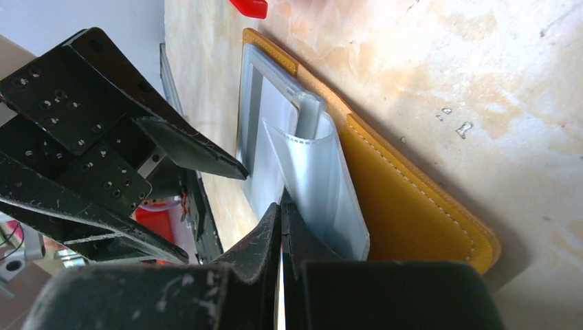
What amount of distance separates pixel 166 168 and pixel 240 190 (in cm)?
21.6

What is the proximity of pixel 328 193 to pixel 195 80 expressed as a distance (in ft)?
0.93

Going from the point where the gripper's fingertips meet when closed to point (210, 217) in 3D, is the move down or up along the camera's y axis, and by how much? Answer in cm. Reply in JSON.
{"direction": "down", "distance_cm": 3.9}

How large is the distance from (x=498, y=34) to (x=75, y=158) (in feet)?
0.70

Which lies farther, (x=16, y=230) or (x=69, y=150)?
(x=16, y=230)

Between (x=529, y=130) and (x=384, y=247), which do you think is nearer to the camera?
(x=529, y=130)

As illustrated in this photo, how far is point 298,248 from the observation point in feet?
0.29

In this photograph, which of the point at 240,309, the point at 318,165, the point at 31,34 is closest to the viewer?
the point at 240,309

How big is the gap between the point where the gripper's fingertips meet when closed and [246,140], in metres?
0.05

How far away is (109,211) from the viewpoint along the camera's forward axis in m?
0.15

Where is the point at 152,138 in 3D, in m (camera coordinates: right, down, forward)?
(-0.094, -0.019, 0.200)

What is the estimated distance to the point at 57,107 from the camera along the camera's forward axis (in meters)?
0.17

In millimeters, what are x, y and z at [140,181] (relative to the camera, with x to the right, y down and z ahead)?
(-106, 10, 208)

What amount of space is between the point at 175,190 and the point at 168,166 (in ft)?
0.12

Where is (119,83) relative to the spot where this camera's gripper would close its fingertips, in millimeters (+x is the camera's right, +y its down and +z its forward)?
(-97, -70, 25)

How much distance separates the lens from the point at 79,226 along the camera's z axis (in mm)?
173

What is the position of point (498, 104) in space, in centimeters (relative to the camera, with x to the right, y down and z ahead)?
(4.5, -1.4, 6.4)

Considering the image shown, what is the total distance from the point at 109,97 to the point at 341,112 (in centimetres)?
15.7

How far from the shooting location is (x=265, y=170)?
0.529 feet

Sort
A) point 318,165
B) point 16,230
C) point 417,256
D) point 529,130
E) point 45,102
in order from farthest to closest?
1. point 16,230
2. point 45,102
3. point 318,165
4. point 417,256
5. point 529,130

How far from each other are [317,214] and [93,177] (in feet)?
0.50

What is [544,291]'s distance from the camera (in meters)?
0.06

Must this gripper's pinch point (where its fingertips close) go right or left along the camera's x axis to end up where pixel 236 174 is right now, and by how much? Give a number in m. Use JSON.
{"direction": "left", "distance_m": 0.030}

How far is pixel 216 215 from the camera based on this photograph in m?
0.33

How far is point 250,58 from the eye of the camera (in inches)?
6.35

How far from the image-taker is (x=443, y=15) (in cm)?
7.3
